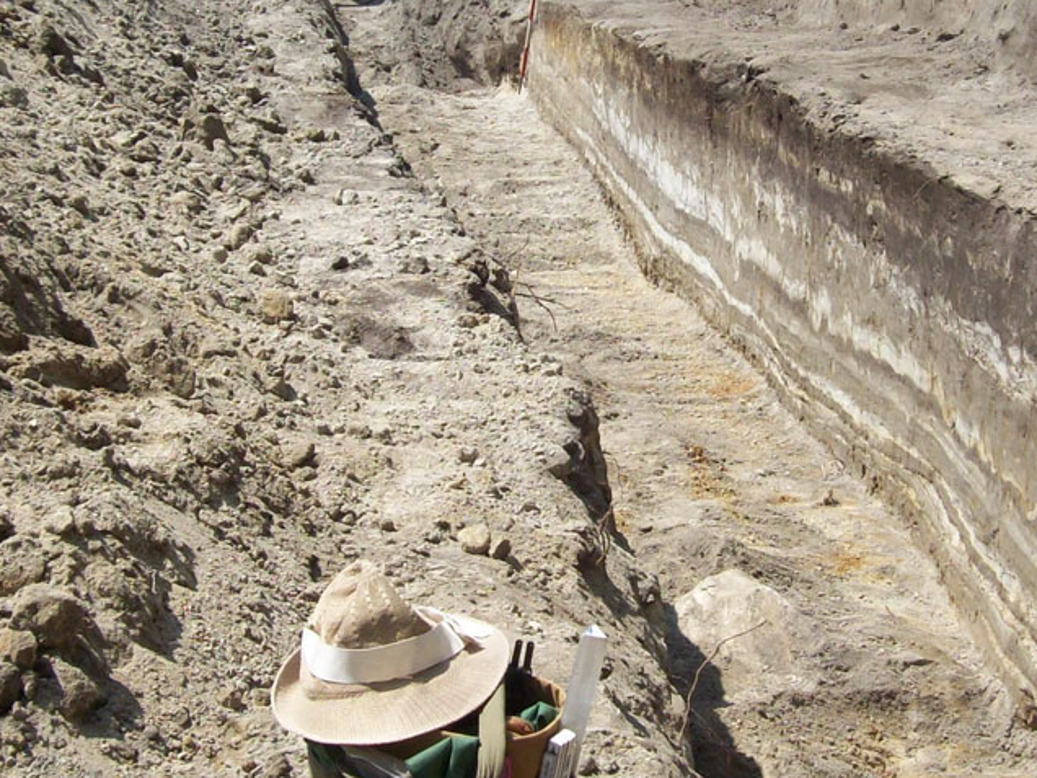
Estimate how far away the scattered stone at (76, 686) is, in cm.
289.5
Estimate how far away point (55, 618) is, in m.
2.967
